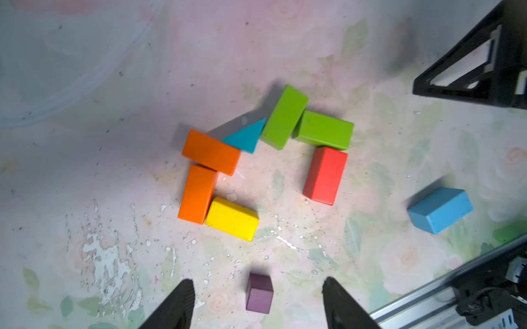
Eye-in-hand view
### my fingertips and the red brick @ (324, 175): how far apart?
I'd put it at 14.4cm.

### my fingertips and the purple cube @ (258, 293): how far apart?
I'd put it at 14.8cm.

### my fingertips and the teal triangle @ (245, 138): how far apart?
I'd put it at 13.6cm.

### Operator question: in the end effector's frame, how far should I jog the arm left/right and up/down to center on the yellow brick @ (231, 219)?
Shift 3.2cm to the left and 5.2cm down.

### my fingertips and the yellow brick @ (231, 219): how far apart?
I'd put it at 11.8cm.

